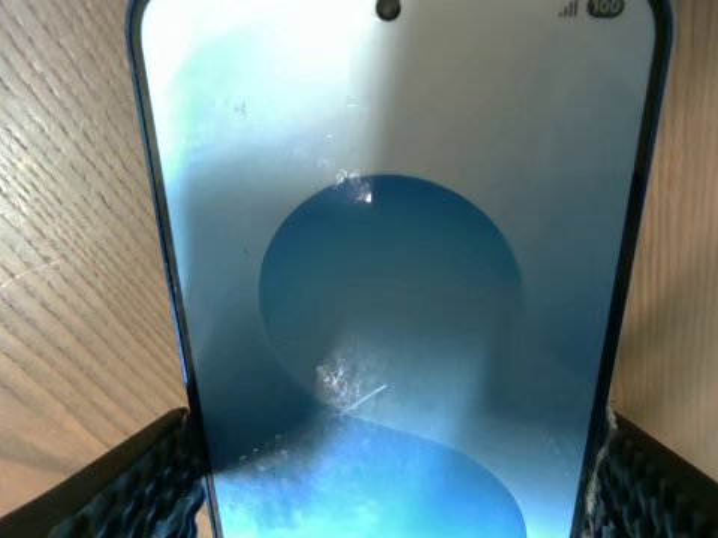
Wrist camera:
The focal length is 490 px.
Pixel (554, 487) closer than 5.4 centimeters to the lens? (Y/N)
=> N.
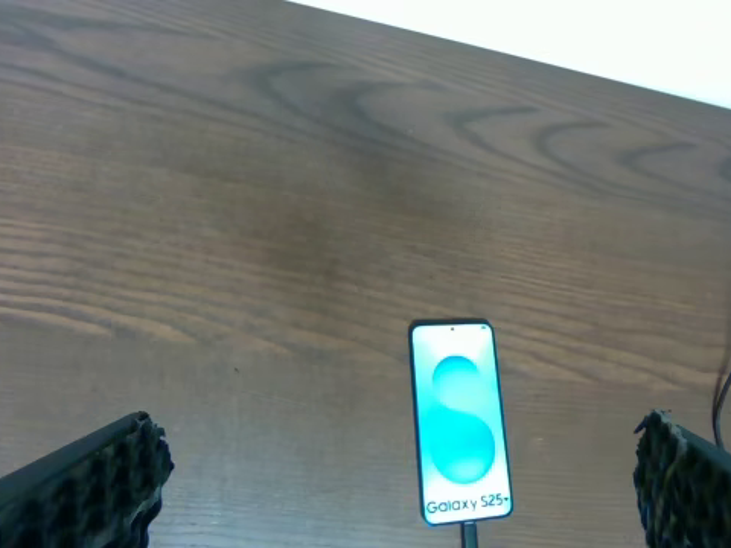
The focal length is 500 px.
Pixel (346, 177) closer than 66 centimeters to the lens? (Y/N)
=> Y.
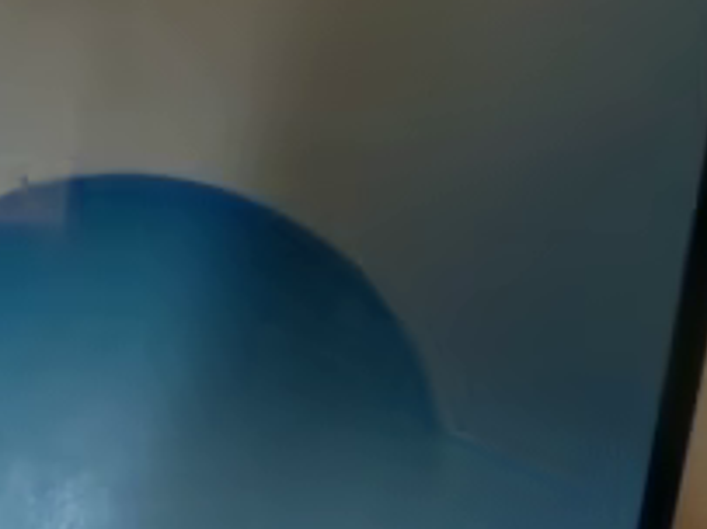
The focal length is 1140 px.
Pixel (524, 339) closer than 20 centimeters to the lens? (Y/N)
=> Y.
